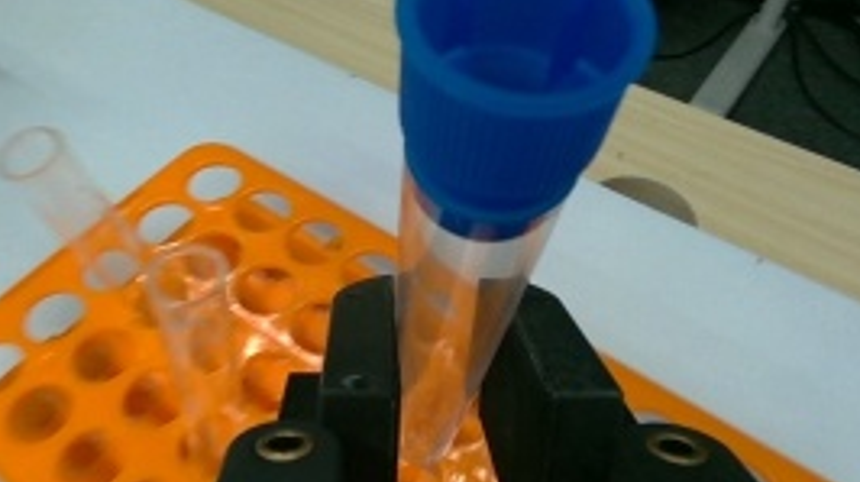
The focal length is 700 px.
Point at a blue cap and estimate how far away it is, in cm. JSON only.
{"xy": [522, 8], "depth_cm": 5.1}
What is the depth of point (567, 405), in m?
0.07
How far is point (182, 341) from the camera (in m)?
0.14
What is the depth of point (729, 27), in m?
1.46
